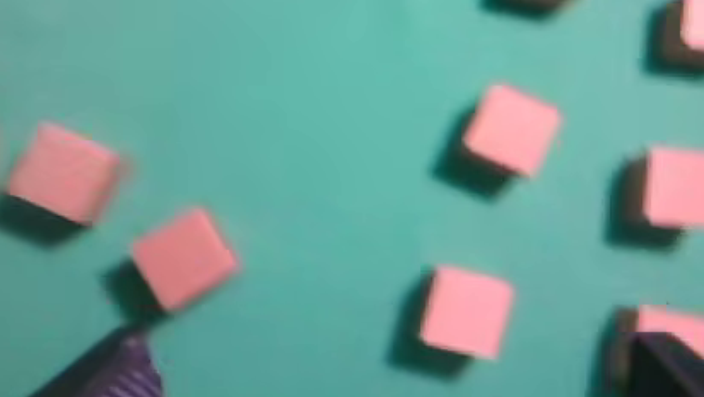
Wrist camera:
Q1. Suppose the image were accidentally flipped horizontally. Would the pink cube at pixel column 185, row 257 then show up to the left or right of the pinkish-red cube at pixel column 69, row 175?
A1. Left.

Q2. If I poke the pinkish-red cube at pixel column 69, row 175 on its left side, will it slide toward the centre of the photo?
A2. Yes.

